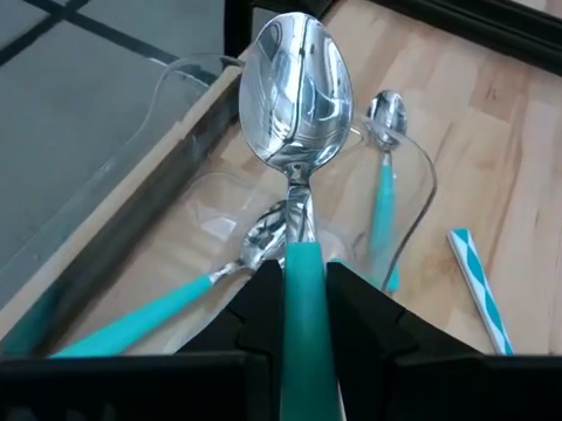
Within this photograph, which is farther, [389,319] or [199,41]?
[199,41]

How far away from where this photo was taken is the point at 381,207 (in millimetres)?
304

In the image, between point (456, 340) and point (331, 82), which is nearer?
point (456, 340)

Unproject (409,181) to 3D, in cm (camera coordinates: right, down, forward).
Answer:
(11.1, -2.5, 33.2)

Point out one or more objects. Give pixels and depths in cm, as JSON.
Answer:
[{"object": "tub", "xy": [184, 200], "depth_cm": 29.8}, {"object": "held spoon", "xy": [294, 105], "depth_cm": 11.8}]

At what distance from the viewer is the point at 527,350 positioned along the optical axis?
0.271 m

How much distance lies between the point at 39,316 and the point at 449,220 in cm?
31.0

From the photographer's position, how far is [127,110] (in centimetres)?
140.3

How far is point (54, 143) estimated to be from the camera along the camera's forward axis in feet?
4.259

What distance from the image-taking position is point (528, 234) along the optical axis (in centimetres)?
32.0

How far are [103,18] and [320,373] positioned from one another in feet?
6.405

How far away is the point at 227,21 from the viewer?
0.418 metres

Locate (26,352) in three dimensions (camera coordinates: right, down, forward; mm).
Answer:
(-158, 88, 227)

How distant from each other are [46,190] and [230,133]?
1.128m

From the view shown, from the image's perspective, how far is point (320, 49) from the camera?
12.5 centimetres

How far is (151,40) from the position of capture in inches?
62.60

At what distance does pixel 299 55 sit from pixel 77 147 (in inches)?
54.71
